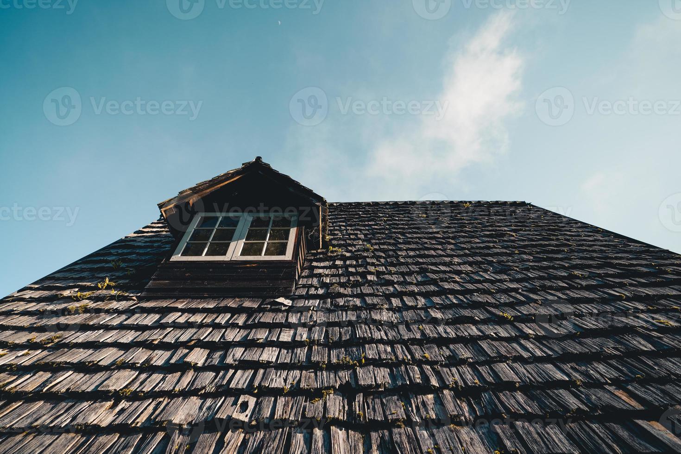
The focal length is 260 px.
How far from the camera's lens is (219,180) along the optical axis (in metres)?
4.70

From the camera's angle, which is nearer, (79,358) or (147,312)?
(79,358)

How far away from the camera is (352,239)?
5.59 metres

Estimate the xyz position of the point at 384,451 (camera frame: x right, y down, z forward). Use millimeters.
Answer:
(337, 1709, 1942)

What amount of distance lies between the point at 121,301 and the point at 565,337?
5766 mm

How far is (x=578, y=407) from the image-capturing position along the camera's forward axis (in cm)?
222

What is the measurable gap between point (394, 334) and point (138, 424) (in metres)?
2.54

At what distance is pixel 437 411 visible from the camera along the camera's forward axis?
2.21 m

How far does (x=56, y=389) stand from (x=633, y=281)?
7.40 meters

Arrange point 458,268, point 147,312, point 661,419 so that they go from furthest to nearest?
point 458,268, point 147,312, point 661,419

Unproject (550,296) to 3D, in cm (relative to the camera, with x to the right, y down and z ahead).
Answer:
(296, 98, 360)

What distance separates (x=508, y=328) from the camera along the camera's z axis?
10.1ft

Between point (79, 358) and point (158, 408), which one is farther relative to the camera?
point (79, 358)

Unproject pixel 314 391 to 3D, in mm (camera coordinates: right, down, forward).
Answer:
(-243, 1551, 2408)

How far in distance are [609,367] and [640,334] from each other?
2.79ft

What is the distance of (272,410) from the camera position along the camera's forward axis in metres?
2.24

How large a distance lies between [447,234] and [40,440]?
20.8 ft

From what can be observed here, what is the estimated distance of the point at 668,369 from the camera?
2.53 metres

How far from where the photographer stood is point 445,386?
2424 mm

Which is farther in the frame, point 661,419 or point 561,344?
point 561,344

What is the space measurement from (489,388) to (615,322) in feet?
6.94

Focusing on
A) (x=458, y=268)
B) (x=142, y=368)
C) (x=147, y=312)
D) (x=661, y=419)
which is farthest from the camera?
(x=458, y=268)

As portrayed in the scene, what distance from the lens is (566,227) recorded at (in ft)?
20.0
